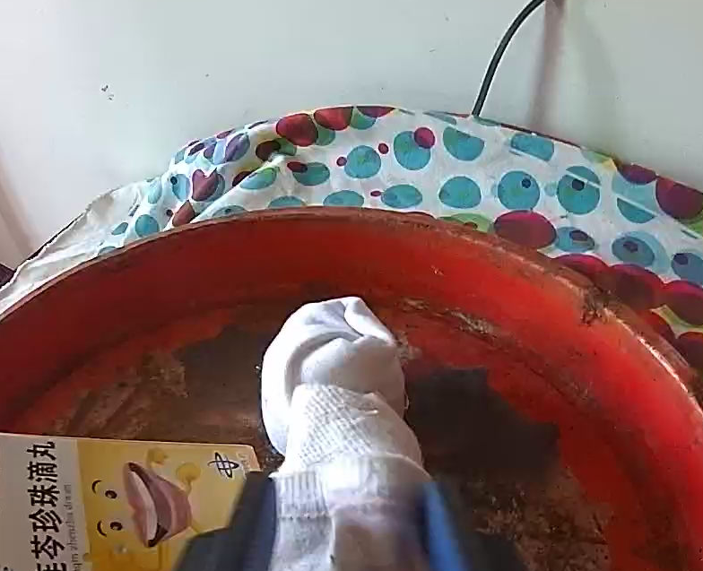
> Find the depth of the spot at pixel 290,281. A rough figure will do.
about 26 centimetres
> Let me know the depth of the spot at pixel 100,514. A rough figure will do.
about 12 centimetres
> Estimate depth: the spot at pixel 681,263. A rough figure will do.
about 26 centimetres
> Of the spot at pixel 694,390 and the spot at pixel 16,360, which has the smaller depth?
the spot at pixel 694,390
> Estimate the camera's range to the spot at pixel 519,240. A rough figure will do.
about 28 centimetres
